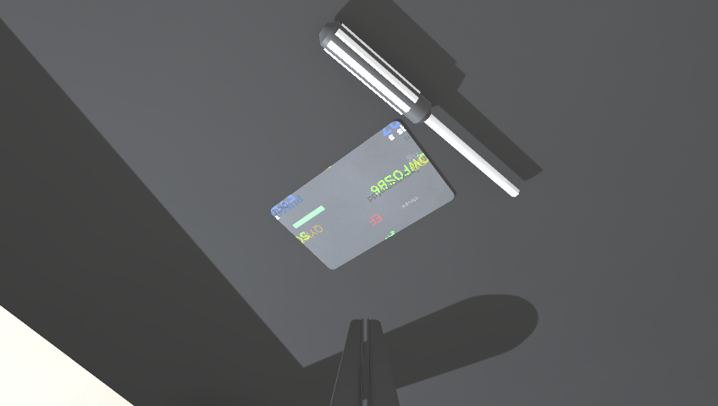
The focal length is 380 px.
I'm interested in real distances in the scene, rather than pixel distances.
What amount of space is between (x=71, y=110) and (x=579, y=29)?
232 mm

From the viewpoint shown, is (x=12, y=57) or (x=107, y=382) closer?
(x=12, y=57)

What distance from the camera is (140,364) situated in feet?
0.935

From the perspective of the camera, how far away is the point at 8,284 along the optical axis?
0.246 metres

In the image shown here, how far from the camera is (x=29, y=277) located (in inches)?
9.52

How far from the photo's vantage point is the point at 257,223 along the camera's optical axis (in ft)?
0.701

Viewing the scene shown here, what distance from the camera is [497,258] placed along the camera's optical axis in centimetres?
22.1

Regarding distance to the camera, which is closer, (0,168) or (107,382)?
(0,168)

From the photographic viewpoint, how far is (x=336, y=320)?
0.830 feet

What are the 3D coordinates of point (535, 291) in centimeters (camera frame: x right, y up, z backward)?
(10.9, -5.4, -23.3)

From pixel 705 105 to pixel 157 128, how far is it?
255 millimetres

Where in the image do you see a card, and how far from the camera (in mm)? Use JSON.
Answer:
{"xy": [364, 197], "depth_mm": 201}

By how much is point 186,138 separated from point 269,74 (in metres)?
0.055

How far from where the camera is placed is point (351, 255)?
0.728ft

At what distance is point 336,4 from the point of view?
15.5 centimetres

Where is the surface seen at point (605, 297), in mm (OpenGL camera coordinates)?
(152, -58, -234)

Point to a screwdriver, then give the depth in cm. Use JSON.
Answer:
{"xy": [396, 90], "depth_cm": 16.0}

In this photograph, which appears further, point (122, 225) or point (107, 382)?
point (107, 382)
